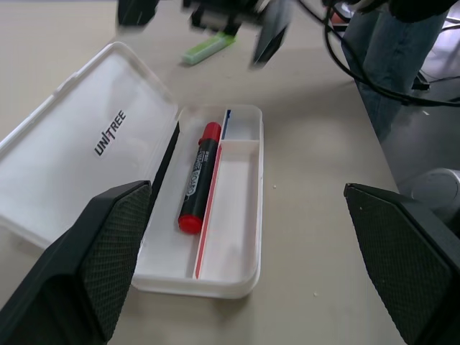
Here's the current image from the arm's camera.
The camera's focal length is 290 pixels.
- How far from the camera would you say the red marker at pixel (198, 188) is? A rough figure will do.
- 21 cm.
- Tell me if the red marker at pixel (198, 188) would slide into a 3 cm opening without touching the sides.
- Yes.
